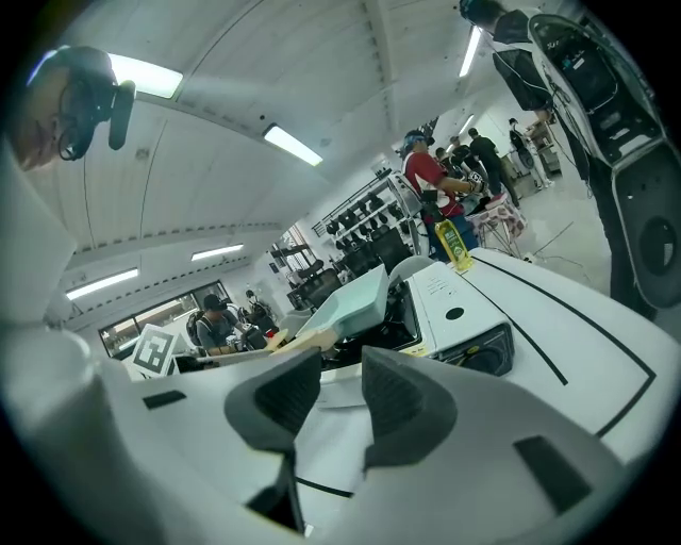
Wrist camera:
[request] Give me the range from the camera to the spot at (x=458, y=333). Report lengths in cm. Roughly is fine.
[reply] Roughly 14 cm.
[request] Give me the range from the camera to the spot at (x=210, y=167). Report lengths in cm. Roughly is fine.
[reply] Roughly 147 cm.
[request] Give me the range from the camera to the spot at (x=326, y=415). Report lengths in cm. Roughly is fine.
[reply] Roughly 22 cm.
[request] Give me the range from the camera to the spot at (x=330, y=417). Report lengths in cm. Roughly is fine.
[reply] Roughly 21 cm.
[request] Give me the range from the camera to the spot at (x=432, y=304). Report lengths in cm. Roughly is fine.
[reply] Roughly 21 cm.
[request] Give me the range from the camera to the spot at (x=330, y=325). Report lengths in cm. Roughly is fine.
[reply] Roughly 21 cm.
